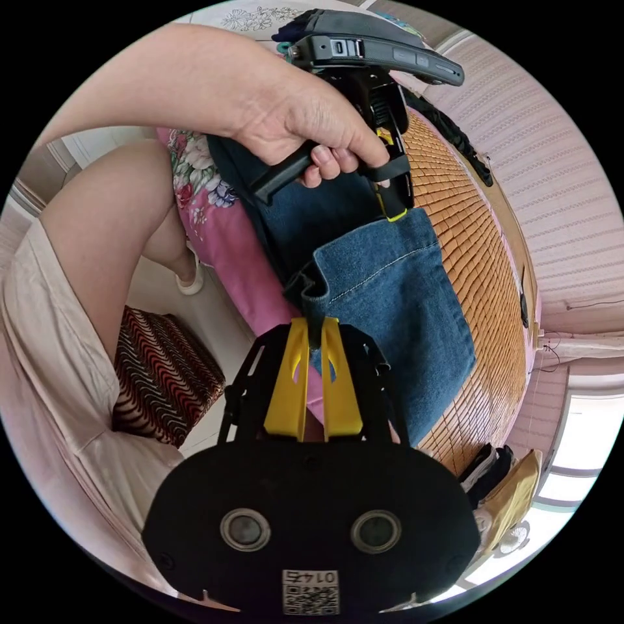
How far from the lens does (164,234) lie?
266 mm

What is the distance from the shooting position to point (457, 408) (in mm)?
275

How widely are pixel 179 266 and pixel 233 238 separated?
1.259ft

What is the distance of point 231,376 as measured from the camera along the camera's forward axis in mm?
638

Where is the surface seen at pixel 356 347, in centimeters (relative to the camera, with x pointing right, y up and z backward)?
(2.3, -1.5, -9.2)

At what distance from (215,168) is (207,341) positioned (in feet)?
1.941

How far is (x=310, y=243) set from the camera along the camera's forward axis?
7.55 inches

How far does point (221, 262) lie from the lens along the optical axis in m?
0.205

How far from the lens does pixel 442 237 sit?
0.293 m

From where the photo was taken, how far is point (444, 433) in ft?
0.861

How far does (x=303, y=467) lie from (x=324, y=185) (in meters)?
0.265

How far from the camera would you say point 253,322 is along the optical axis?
21.4 centimetres

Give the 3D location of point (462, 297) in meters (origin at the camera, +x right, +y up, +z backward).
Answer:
(0.304, 0.043, -0.292)

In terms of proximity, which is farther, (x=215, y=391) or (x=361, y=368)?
(x=215, y=391)

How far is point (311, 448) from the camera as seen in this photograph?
0.047 meters

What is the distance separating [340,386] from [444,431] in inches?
14.57

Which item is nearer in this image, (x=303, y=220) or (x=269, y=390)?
(x=269, y=390)

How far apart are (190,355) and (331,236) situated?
0.470 meters

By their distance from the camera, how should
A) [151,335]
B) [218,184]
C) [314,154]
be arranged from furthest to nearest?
[151,335] → [218,184] → [314,154]

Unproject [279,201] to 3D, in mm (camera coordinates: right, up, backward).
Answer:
(-36, 132, -180)

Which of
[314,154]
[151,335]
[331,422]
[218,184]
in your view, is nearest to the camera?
[331,422]

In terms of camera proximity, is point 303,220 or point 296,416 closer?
point 296,416

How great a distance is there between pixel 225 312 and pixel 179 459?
1.900 ft
